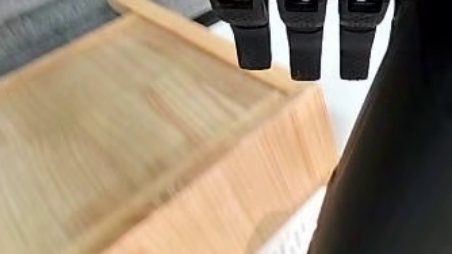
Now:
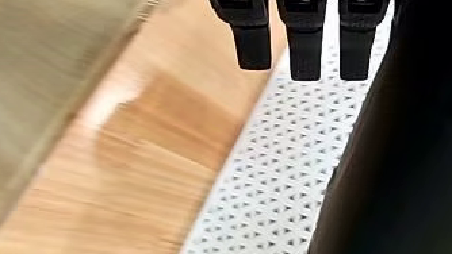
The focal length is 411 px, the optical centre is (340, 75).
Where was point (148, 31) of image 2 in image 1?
[156, 210]
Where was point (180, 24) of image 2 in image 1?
[188, 205]
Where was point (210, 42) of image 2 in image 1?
[207, 223]
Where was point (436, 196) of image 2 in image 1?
on the gripper
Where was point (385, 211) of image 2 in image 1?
on the gripper
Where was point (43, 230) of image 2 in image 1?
out of view
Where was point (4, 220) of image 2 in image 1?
out of view
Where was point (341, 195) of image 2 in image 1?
on the gripper
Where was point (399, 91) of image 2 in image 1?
on the gripper
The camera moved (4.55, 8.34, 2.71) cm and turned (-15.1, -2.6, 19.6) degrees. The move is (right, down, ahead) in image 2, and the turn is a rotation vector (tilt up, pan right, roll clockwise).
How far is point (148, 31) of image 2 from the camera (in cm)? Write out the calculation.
In image 1: (156, 210)
Lens distortion: small
Corrected for the turn = (156, 210) rotated by (15.1, 2.6, -19.6) degrees = (222, 144)
Parallax in y = 144 - 31 = 113 px
Pixels from centre = 144 - 75 = 69 px
Depth = (focal length * move down - pixels from centre * move ahead) / parallax = (411 * 8.34 - 69 * 2.71) / 113 = (3427.74 - 186.99) / 113 = 3240.75 / 113 = 28.7 cm
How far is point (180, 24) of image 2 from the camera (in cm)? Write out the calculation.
In image 1: (188, 205)
Lens distortion: small
Corrected for the turn = (188, 205) rotated by (15.1, 2.6, -19.6) degrees = (248, 130)
Parallax in y = 130 - 24 = 106 px
Pixels from centre = 130 - 75 = 55 px
Depth = (focal length * move down - pixels from centre * move ahead) / parallax = (411 * 8.34 - 55 * 2.71) / 106 = (3427.74 - 149.05) / 106 = 3278.69 / 106 = 30.9 cm
